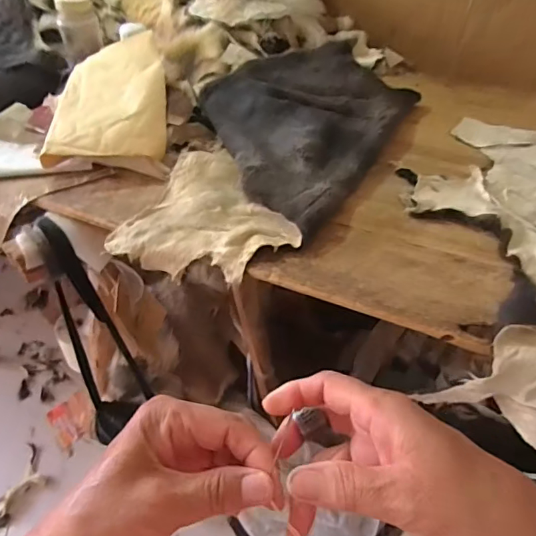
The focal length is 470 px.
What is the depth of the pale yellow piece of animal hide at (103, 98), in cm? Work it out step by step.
Edge pixels: (149, 30), (150, 158)
Real span ~ 23.0 cm
Apparent span = sqrt((150 - 149)**2 + (158 - 30)**2) = 128 px
Distance = focal length * real span / apparent span = 470 * 23.0 / 128 = 84.5 cm
